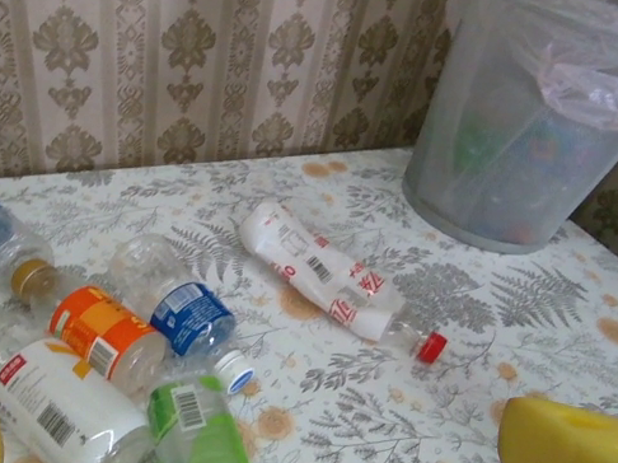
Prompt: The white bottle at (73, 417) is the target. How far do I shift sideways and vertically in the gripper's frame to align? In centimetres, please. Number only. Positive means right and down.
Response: (-10.7, 16.4)

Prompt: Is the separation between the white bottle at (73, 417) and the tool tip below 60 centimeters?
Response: Yes.

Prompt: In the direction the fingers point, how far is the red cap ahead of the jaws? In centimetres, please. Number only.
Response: 30.7

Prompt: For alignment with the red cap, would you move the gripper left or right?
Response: right

